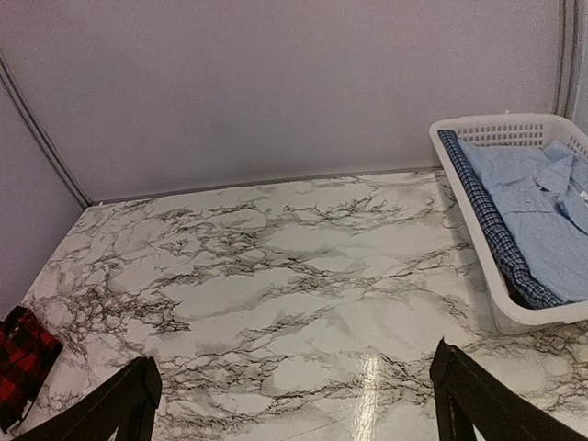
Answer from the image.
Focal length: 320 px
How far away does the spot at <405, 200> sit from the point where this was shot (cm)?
48.2 centimeters
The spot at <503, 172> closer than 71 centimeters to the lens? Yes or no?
Yes
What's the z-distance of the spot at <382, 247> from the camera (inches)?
16.9 inches
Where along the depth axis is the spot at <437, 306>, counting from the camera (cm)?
33.7 centimeters
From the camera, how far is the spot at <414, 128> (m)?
0.499 meters
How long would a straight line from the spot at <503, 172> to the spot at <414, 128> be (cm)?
19.8 centimeters
